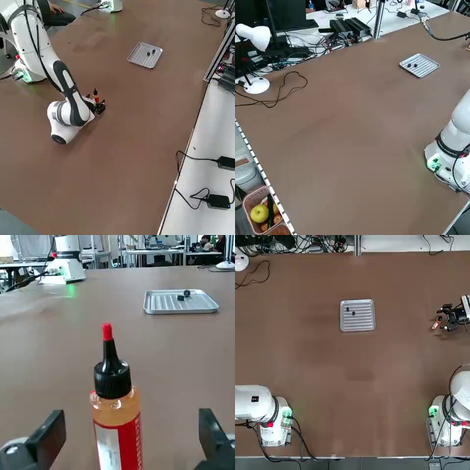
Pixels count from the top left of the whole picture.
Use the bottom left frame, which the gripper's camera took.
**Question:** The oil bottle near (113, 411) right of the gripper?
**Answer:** No

